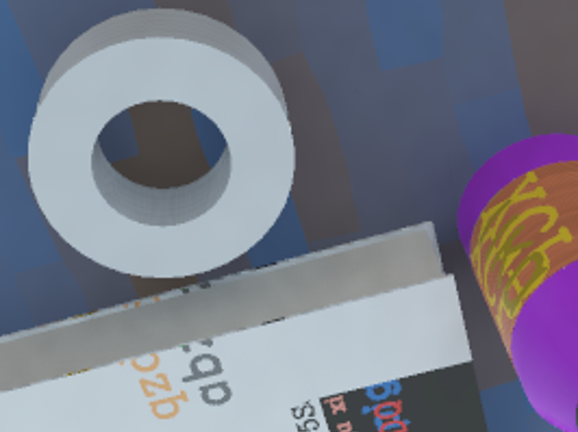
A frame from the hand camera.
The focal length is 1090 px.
Estimate the distance between the camera and point (81,239).
A: 0.255 m
B: 0.133 m
C: 0.490 m
A: 0.255 m
Camera distance of point (363,122)?
A: 1.034 m
B: 2.031 m
C: 0.268 m
D: 0.526 m
C: 0.268 m
What's the camera's distance to point (318,305)?
A: 0.267 m
B: 0.186 m
C: 0.546 m
D: 0.382 m
A: 0.267 m
What is the distance between the camera and point (546,92)?
A: 0.268 m
B: 0.071 m
C: 0.036 m
D: 0.138 m
A: 0.268 m
Calculate the distance from point (363,122) to point (81,239).
A: 0.261 m
B: 0.074 m
C: 0.112 m
D: 0.171 m
B: 0.074 m
